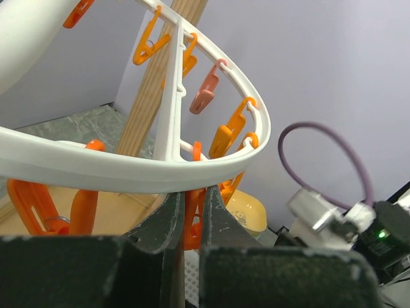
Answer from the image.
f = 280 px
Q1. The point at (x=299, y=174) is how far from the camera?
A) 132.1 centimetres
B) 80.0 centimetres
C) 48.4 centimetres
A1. B

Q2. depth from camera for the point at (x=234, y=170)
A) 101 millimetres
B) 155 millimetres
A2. B

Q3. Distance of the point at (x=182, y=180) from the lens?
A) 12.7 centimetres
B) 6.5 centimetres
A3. A

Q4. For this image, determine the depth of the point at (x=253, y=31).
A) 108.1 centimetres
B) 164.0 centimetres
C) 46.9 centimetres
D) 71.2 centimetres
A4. D

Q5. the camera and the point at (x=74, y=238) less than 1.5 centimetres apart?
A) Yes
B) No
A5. B

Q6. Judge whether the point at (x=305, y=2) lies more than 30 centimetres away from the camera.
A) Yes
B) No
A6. A

